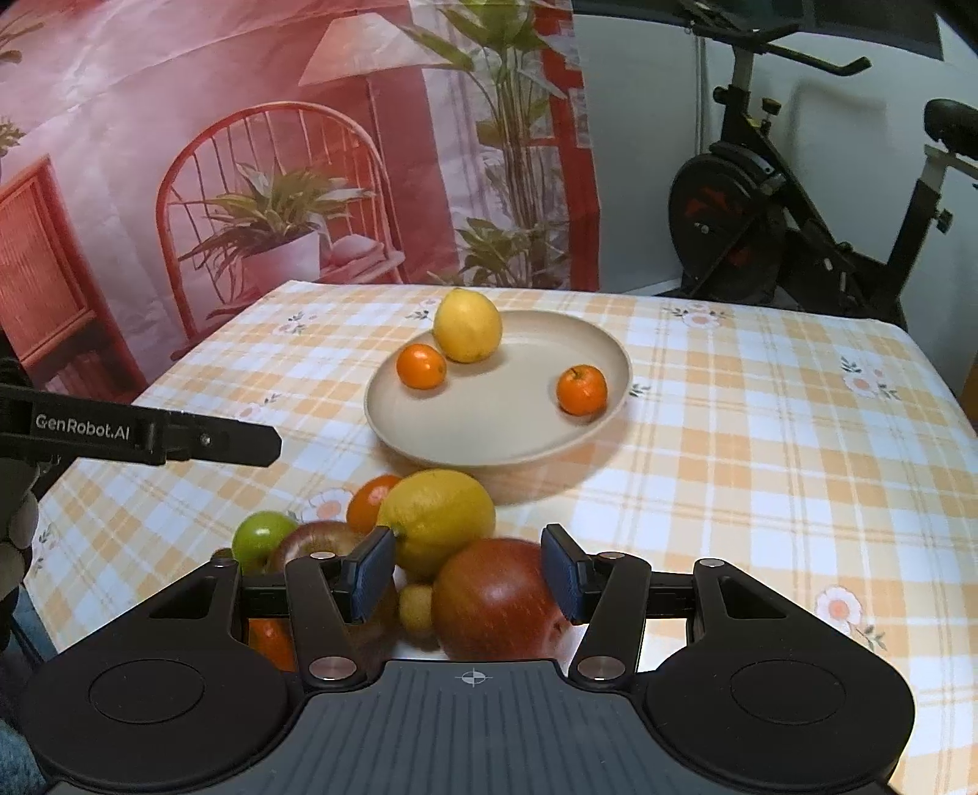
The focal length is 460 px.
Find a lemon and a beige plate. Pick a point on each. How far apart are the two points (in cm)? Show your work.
Lemon: pixel (466, 329), depth: about 35.4 cm
Beige plate: pixel (494, 412), depth: about 32.9 cm
Offset in the image plane: about 6.9 cm
Depth offset = 35.4 - 32.9 = 2.5 cm
Total distance = sqrt(offset in the image plane^2 + depth offset^2) = sqrt(6.9^2 + 2.5^2) = 7.3 cm
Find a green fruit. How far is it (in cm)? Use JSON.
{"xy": [263, 531], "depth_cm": 22.1}
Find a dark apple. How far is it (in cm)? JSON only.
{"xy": [494, 608], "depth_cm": 15.7}
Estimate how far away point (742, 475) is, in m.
0.244
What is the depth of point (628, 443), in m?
0.286
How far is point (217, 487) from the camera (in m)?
0.323
